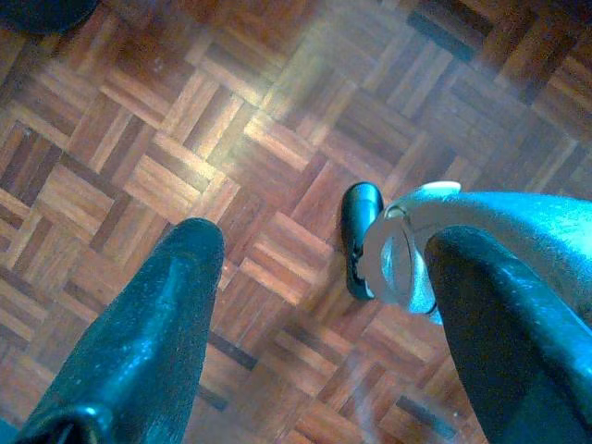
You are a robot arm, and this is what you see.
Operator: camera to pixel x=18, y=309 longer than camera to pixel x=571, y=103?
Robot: yes
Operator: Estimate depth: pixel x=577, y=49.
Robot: 0.601 m
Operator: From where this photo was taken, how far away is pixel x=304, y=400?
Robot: 0.688 m
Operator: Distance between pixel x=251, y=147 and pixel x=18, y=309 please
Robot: 0.542 m
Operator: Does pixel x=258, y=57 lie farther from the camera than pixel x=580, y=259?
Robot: yes
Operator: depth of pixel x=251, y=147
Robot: 0.642 m
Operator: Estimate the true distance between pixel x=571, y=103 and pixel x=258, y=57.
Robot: 0.529 m
